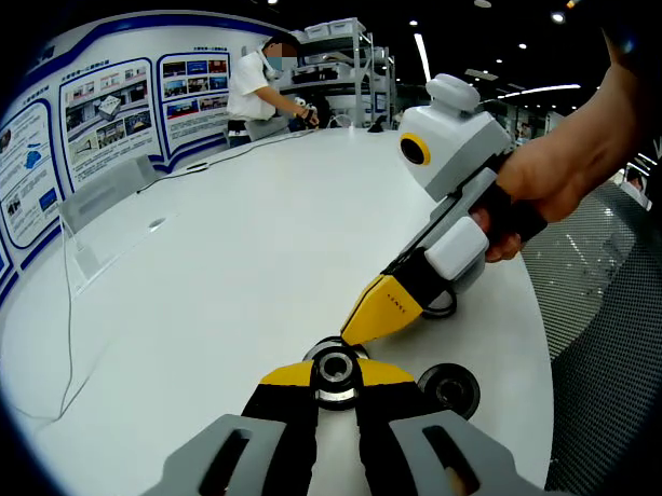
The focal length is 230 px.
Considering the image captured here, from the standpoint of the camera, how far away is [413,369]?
0.131 metres

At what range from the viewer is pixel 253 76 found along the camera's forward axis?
3.402ft

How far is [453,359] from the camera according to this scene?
132 millimetres

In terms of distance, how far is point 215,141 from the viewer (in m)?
2.134

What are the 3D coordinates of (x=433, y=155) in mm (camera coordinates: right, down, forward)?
(69, -63, 135)

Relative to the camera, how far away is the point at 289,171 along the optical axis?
0.525m

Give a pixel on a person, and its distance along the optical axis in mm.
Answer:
[257, 84], 1072 mm

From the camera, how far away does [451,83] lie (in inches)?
4.28

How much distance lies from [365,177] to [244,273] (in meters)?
0.337

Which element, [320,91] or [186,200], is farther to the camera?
[320,91]

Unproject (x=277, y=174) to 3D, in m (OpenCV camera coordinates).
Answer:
(-0.131, -0.180, 0.525)

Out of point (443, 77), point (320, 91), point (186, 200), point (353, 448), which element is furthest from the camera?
point (320, 91)

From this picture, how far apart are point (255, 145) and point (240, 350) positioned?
1153 millimetres

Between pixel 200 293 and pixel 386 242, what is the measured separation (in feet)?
0.686

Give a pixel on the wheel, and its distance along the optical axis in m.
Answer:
(336, 370), 0.124 m

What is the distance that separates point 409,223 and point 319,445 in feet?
0.880

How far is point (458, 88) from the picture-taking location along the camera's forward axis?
0.108 metres

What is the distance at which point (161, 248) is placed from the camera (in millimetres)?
277
